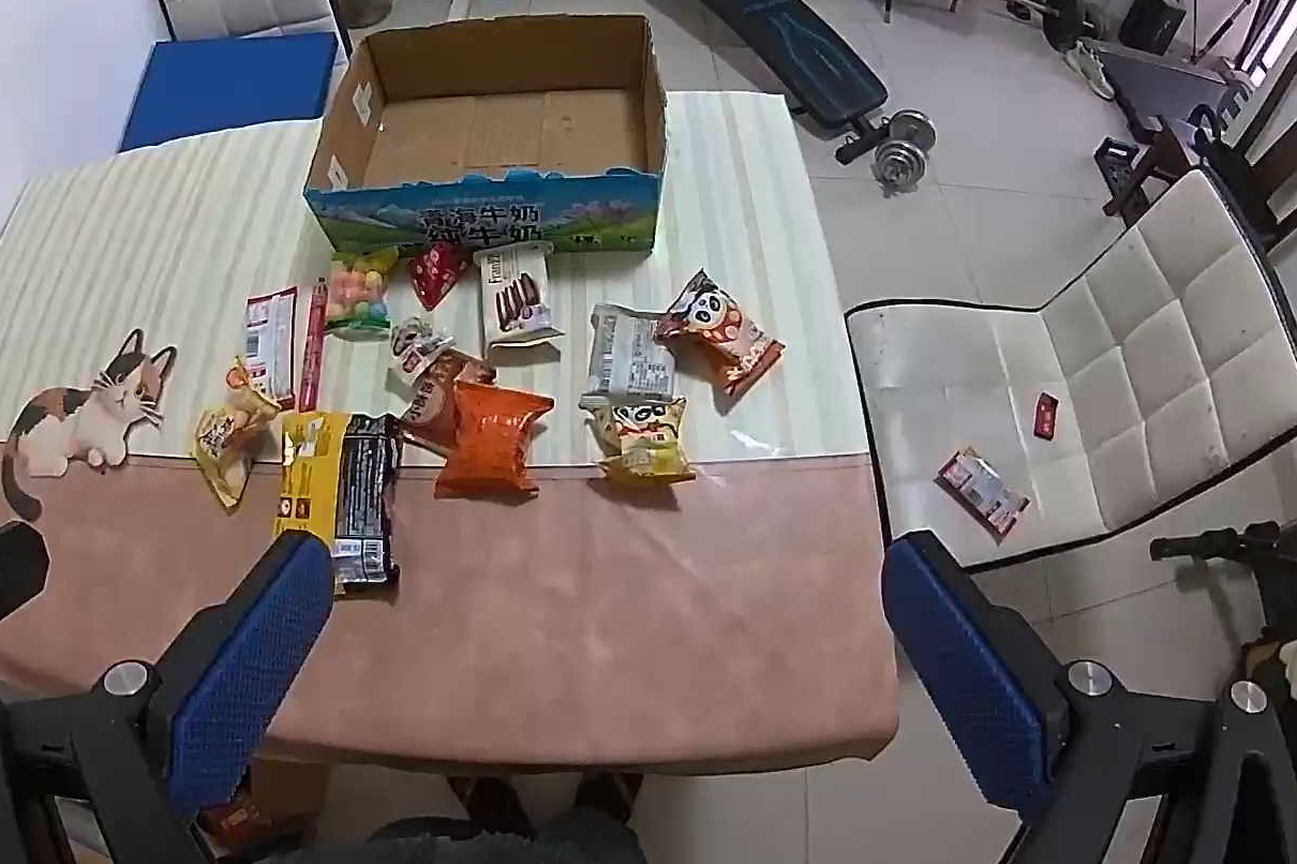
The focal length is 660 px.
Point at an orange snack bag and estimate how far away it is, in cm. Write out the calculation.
Pixel: (490, 461)
Edge pixels: (485, 491), (505, 387)
Span in the image = sqrt((505 - 485)^2 + (491 - 387)^2) = 106 px
Actual span: about 8.7 cm
Distance = focal length * actual span / span in the image = 660 * 8.7 / 106 = 54.2 cm
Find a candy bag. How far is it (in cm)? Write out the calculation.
Pixel: (704, 316)
Edge pixels: (676, 299), (759, 375)
Span in the image = sqrt((759 - 676)^2 + (375 - 299)^2) = 113 px
Actual span: about 9.9 cm
Distance = focal length * actual span / span in the image = 660 * 9.9 / 113 = 57.8 cm
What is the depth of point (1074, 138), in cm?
178.0
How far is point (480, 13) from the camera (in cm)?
202.5
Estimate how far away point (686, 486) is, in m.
0.538
